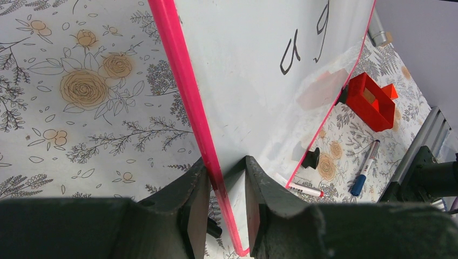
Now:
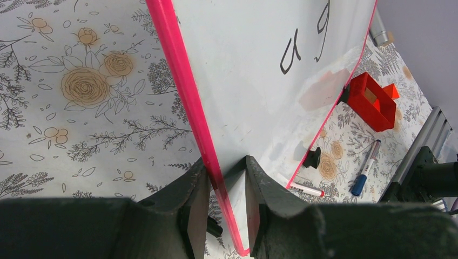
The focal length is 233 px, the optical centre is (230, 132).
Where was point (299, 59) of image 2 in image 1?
[299, 60]
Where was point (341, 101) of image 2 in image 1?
[339, 102]
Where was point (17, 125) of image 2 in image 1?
[16, 127]
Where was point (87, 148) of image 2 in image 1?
[86, 150]
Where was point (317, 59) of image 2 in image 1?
[316, 60]
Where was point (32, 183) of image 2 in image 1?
[31, 185]
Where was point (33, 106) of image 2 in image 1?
[32, 108]
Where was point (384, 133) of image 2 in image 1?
[383, 133]
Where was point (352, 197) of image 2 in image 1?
[352, 197]
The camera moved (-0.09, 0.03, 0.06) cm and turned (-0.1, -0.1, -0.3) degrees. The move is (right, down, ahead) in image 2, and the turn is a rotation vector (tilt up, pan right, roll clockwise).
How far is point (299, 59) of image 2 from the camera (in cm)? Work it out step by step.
Same point in image 1: (299, 60)
Lens distortion: small
Corrected for the turn = (299, 60) rotated by (0.1, 0.1, 0.3) degrees = (300, 60)
Disparity in x = 300 - 299 = 1 px, too small to triangulate
Estimated depth: about 16.5 cm
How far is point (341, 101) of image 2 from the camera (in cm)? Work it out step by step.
Same point in image 1: (339, 102)
Lens distortion: small
Corrected for the turn = (339, 102) rotated by (0.1, 0.1, 0.3) degrees = (340, 102)
Disparity in x = 340 - 341 = -1 px, too small to triangulate
Estimated depth: about 41.9 cm
